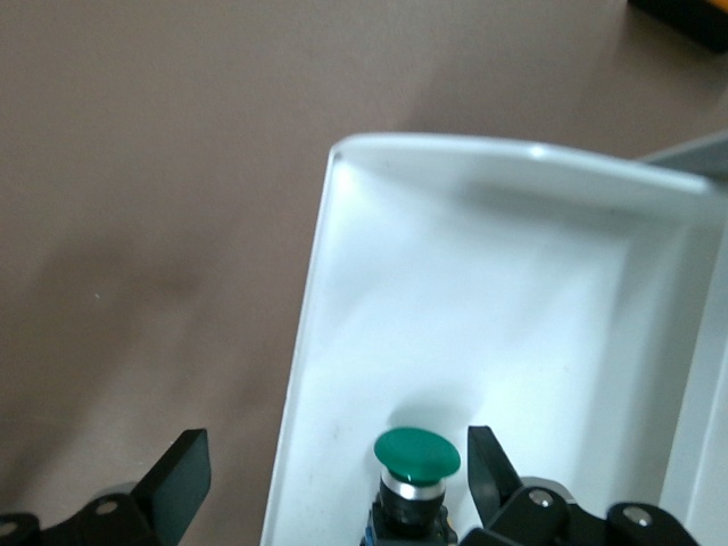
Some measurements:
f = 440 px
Report the depth value at the green-capped button. ~187mm
Is the green-capped button small enough across to fit a 20mm opening? Yes or no? no
